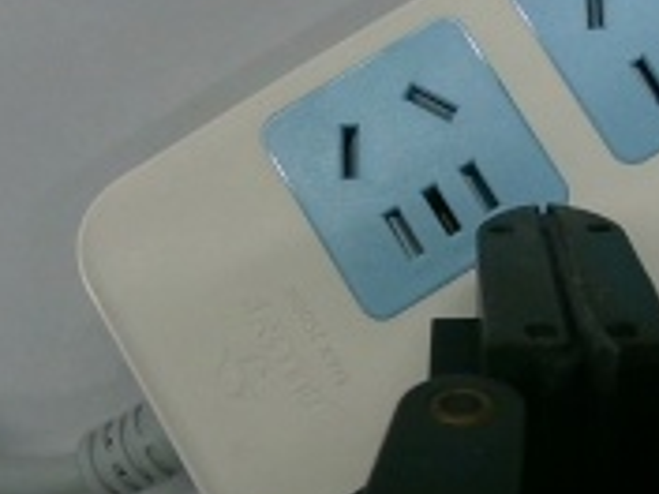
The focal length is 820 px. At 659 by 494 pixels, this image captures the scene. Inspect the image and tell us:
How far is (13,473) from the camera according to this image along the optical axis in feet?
0.50

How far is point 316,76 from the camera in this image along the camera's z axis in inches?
4.84

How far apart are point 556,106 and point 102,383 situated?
0.308 ft

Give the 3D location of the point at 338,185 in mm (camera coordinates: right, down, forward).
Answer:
(2, -9, 120)

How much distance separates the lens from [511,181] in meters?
0.12

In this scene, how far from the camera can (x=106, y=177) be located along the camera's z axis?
0.16 meters

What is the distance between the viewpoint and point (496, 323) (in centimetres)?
7.7

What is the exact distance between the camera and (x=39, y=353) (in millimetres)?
158

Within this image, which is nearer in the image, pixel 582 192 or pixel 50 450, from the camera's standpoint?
pixel 582 192

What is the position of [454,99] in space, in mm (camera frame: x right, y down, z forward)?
(18, -22, 117)

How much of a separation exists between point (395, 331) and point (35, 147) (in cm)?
8.2

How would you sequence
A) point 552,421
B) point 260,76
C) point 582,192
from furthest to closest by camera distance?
point 260,76
point 582,192
point 552,421

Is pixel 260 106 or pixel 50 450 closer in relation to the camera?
pixel 260 106

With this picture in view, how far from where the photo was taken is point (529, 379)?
74mm

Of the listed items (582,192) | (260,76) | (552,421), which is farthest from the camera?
(260,76)

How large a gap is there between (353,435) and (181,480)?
1.72 inches

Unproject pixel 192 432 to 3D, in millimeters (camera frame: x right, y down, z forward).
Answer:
(-19, 26, 122)

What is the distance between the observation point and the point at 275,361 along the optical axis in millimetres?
121

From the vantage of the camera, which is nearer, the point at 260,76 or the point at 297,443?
the point at 297,443

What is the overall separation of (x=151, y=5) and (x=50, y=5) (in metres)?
0.02

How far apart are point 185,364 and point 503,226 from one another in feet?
0.16

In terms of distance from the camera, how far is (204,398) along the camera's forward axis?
122 mm

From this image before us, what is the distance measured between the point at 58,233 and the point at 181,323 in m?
0.05
